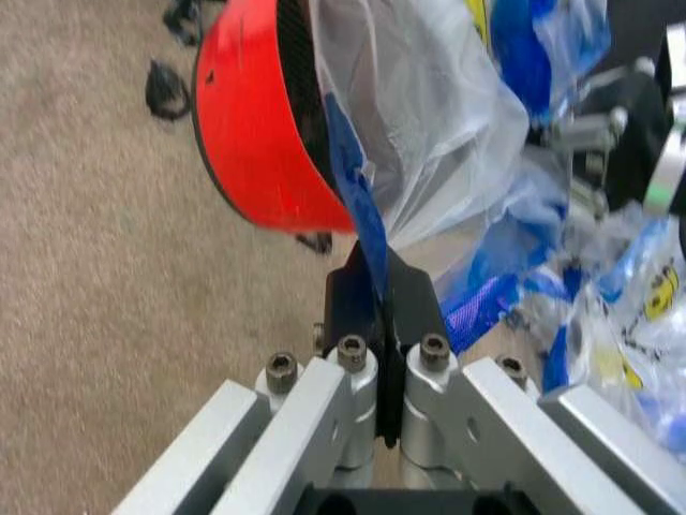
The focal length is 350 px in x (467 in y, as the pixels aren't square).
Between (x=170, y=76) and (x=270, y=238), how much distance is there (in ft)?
0.682

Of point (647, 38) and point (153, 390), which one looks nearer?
point (153, 390)

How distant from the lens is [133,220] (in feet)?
1.348

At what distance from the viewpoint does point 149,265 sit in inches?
16.08

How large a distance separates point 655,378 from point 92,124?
92.4 centimetres

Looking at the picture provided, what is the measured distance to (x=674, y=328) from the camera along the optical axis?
0.594m

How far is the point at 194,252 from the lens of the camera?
43.7 centimetres

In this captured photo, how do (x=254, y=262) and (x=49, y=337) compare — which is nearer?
(x=49, y=337)

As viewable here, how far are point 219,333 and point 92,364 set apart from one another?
0.130 metres

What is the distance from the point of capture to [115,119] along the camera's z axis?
0.424 m

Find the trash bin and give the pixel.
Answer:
(257, 129)

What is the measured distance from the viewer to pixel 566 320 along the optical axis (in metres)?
0.615

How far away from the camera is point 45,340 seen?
0.347 meters

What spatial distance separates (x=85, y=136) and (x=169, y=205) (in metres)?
0.107

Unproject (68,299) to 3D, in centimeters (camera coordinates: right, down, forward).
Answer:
(-28.5, 3.3, 36.3)

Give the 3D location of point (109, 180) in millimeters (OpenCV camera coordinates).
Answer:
(-270, -69, 407)

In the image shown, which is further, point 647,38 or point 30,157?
point 647,38

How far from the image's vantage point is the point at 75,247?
37.7 cm
